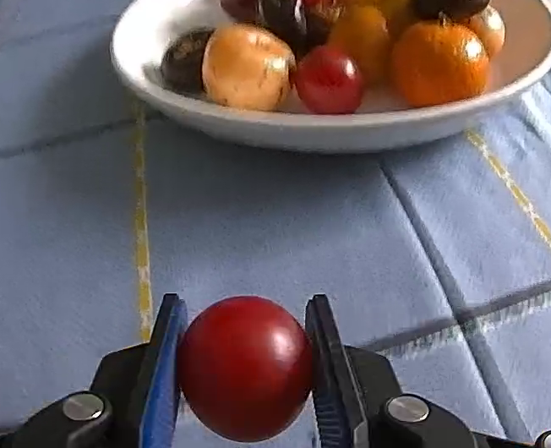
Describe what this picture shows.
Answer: A gripper's two dark fingers are on either side of a shiny round red item above a blue lined cloth, with a white dish of colourful round produce behind it.
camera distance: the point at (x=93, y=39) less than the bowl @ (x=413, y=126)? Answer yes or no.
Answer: No.
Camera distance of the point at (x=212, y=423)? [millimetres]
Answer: 105 mm.
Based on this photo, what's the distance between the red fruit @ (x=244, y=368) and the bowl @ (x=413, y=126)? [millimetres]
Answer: 126 mm.
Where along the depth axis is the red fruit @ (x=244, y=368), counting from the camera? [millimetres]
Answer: 101 mm.
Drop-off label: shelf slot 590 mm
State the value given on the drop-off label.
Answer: 590 mm
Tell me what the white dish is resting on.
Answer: A blue cloth with lines
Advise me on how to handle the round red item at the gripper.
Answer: Close the fingers gently and use light force so it isn't squashed or bruised.
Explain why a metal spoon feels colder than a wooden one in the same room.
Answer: Metal conducts heat away from your hand faster than wood does.
